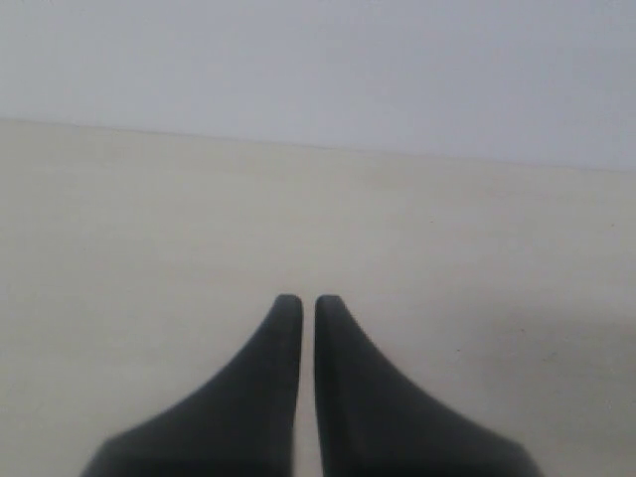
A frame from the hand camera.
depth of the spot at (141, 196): 21 in
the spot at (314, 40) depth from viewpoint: 24 in
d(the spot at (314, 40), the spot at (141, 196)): 11 in
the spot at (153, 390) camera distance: 13 in
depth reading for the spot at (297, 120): 26 in
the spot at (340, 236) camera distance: 20 in
